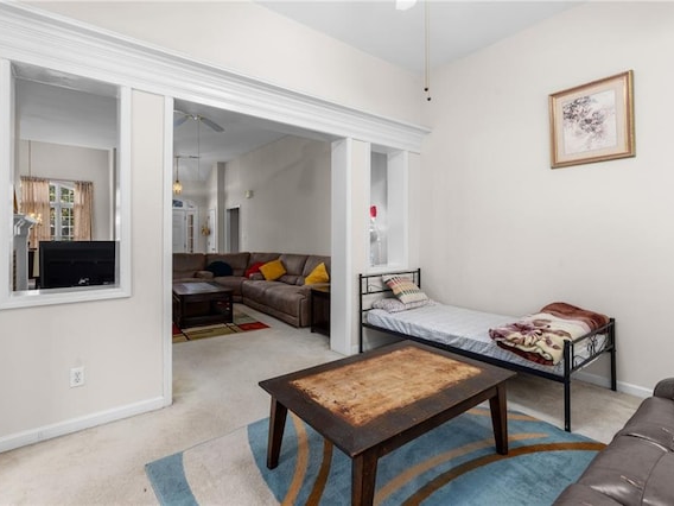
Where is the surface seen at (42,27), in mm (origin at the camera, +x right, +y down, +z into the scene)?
(-1764, -1344, 2025)

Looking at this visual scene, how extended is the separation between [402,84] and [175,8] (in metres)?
2.50

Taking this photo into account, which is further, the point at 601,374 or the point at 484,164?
the point at 484,164

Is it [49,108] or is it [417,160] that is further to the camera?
[49,108]

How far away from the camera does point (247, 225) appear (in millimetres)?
8521

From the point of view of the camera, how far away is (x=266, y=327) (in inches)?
188

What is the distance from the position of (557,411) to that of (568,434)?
1.06ft

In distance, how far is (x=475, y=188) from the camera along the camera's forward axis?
12.4 ft

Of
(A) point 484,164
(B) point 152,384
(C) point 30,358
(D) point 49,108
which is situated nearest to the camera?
(C) point 30,358

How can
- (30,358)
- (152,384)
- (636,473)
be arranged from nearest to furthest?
(636,473) < (30,358) < (152,384)

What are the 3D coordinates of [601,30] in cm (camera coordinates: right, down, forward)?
(215, -181, 292)

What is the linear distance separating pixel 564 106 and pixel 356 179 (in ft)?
6.35

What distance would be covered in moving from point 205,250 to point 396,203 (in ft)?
26.9

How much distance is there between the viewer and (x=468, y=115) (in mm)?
3833

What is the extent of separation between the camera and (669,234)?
2646 mm

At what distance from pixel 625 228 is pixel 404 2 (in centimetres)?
240

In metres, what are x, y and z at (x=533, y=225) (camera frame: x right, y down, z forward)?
(1.85, -0.26, 3.36)

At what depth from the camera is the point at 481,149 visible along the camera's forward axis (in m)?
3.72

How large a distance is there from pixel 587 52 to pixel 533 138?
739 millimetres

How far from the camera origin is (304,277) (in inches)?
231

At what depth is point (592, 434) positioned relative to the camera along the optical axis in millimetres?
2239

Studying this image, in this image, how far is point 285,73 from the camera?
10.2 ft

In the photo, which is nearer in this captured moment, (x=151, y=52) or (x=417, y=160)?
(x=151, y=52)
